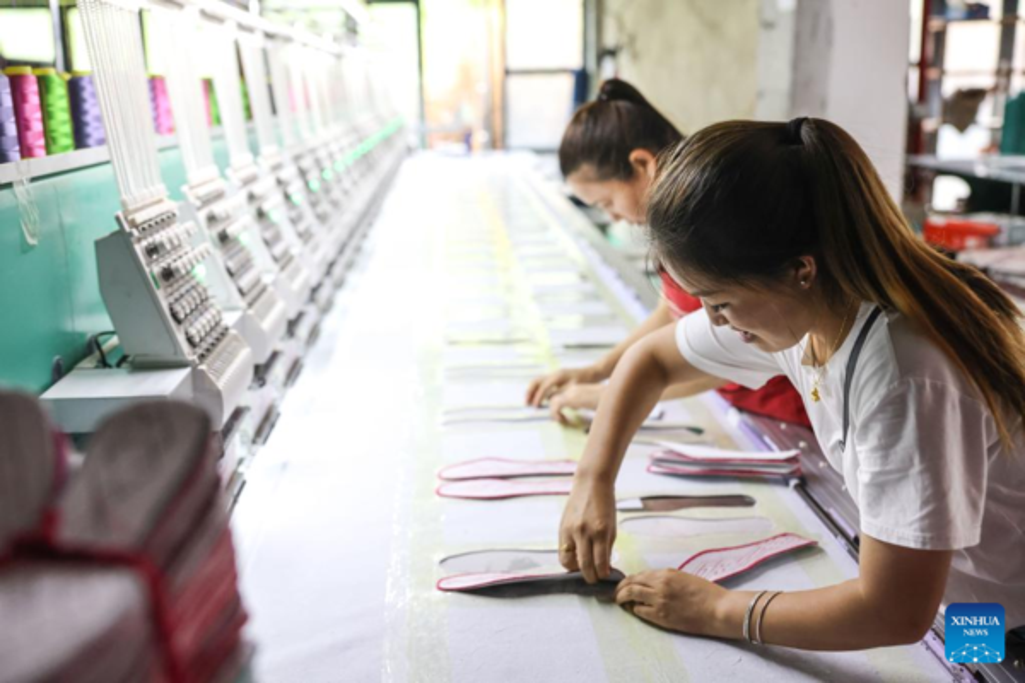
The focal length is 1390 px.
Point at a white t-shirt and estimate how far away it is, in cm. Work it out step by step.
Pixel: (902, 448)
Opposite edges: (697, 311), (1022, 554)
Size in pixels = √((1022 − 697)² + (554 − 311)²) = 406 px
Actual size ≈ 46.5 cm
Depth = focal length × actual size / size in pixels = 1390 × 46.5 / 406 = 159.2 cm
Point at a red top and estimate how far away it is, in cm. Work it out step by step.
Pixel: (735, 393)
Opposite edges: (660, 268), (803, 426)
Size in pixels = √((803 − 660)² + (426 − 268)²) = 213 px
Actual size ≈ 37.4 cm
Depth = focal length × actual size / size in pixels = 1390 × 37.4 / 213 = 244.1 cm
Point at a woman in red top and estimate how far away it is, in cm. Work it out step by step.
Pixel: (622, 192)
Opposite edges: (602, 86), (673, 396)
Size in pixels = √((673 − 602)² + (396 − 86)²) = 318 px
Actual size ≈ 55.2 cm
Depth = focal length × actual size / size in pixels = 1390 × 55.2 / 318 = 241.3 cm
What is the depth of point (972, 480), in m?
1.598
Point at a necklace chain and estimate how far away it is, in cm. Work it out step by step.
Pixel: (832, 350)
Opposite edges: (812, 398), (848, 306)
Size in pixels = √((848 − 812)² + (398 − 306)²) = 99 px
Actual size ≈ 12.4 cm
Depth = focal length × actual size / size in pixels = 1390 × 12.4 / 99 = 174.1 cm
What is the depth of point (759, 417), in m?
2.451
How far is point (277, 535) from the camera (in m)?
2.010
